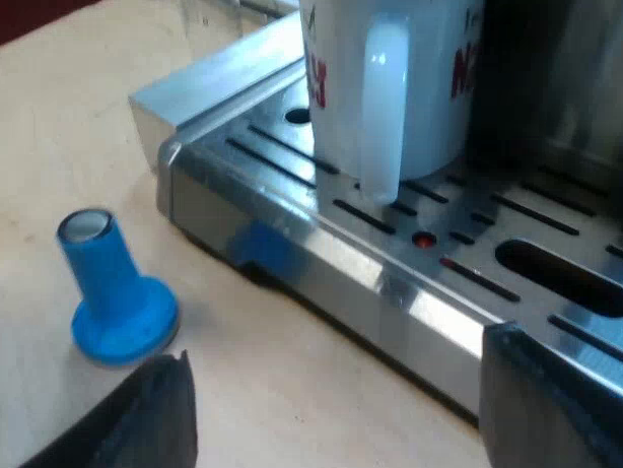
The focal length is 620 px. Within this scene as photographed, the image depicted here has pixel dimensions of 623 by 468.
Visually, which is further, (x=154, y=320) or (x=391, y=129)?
(x=154, y=320)

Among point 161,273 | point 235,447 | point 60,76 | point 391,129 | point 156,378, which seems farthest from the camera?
point 60,76

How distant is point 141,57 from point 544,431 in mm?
520

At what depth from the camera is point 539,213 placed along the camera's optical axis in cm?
27.4

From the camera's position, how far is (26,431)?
279mm

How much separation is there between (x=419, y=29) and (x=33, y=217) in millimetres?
271

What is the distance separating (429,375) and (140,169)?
0.840 ft

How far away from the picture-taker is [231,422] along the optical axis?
274 mm

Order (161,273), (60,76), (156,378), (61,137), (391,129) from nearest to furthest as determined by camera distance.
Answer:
1. (156,378)
2. (391,129)
3. (161,273)
4. (61,137)
5. (60,76)

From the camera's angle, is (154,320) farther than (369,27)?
Yes

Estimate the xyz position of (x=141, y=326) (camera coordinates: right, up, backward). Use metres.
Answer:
(-0.081, -0.044, -0.298)

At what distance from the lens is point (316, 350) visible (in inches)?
11.73

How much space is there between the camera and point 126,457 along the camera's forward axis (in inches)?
3.25

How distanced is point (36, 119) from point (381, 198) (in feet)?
1.106

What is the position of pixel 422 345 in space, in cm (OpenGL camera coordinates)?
(4.5, -4.5, -24.8)

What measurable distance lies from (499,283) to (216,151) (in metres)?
0.164

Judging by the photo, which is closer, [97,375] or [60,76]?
[97,375]

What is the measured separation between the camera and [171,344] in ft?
1.012

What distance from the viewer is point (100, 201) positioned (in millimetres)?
399

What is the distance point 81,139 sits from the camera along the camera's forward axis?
1.495ft

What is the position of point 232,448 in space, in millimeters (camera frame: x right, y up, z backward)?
(-33, -91, -264)

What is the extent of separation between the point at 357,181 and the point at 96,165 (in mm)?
212

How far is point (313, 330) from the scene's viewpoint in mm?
307
